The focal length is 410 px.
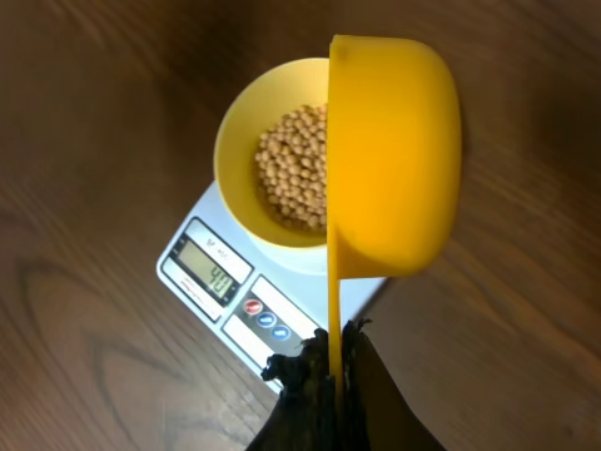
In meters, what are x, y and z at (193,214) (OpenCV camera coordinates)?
(-0.085, -0.009, 0.331)

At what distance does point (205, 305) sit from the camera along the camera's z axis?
32.3cm

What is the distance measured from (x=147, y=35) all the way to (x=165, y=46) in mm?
26

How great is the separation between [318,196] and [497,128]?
0.478ft

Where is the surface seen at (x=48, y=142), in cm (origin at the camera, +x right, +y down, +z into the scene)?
(-24.8, -8.2, 41.3)

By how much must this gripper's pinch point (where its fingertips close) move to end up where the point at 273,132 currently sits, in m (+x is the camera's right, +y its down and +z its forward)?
(-0.024, -0.100, 0.194)

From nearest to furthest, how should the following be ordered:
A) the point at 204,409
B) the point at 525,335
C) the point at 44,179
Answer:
the point at 525,335 < the point at 204,409 < the point at 44,179

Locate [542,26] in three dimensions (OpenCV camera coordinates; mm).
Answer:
(184, -151, 294)

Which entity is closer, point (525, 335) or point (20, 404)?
point (525, 335)

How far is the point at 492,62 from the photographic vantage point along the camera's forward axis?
301 mm

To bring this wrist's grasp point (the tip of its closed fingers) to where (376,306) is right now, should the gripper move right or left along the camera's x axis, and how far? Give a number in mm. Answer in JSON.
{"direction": "right", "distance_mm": 51}

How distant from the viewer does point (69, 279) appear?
382 mm

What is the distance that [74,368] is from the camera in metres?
0.367

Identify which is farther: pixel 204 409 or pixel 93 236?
pixel 93 236

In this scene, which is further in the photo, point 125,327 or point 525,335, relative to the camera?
point 125,327

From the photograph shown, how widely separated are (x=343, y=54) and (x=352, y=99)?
0.040 feet

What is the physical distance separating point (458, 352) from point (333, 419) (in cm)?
24.6

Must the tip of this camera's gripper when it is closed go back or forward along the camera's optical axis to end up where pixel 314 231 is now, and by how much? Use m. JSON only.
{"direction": "forward", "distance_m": 0.177}

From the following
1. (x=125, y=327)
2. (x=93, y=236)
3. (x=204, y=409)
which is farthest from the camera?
(x=93, y=236)

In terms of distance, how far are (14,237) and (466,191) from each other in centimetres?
41.7

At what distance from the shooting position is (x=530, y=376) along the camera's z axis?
265mm

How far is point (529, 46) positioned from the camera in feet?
0.967

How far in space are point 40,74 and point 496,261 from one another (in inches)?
18.41

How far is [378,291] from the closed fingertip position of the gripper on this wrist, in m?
0.213

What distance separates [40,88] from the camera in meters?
0.426

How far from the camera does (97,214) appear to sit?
38.4 centimetres

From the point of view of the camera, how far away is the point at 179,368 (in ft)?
1.111
